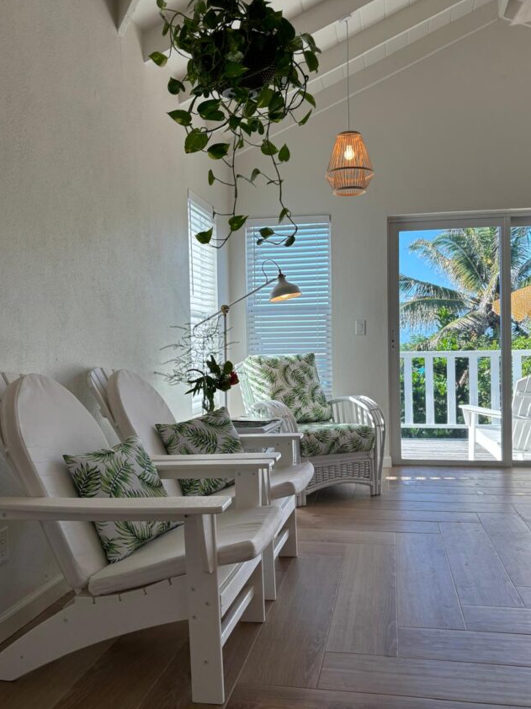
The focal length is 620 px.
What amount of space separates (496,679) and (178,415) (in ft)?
8.56

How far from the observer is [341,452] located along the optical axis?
4.20 meters

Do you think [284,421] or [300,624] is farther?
[284,421]

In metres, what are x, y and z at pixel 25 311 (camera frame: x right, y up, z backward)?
(-0.90, 0.16, -2.33)

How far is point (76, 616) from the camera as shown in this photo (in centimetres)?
183

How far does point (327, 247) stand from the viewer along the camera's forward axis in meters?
5.23

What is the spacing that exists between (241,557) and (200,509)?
21 cm

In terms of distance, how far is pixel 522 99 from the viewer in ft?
16.2

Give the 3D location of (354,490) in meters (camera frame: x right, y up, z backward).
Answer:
(0.65, -0.98, -4.48)

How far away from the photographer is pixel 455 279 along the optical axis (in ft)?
17.0

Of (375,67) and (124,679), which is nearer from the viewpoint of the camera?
(124,679)

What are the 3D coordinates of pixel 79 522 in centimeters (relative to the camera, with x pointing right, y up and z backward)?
(-58, -52, -194)

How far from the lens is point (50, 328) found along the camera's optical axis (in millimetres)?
2506

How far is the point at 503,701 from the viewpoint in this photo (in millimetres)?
1714

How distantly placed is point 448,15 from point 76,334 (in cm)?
410

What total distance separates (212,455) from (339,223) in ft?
10.3

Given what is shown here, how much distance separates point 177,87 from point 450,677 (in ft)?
6.71

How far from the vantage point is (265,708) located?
5.62ft

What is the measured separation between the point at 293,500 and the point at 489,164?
3.52 metres

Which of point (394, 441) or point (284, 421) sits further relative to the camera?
point (394, 441)

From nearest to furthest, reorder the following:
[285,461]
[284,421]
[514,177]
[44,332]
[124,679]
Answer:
[124,679], [44,332], [285,461], [284,421], [514,177]

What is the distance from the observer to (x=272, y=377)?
4.66 metres

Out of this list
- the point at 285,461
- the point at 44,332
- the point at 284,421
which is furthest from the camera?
the point at 284,421
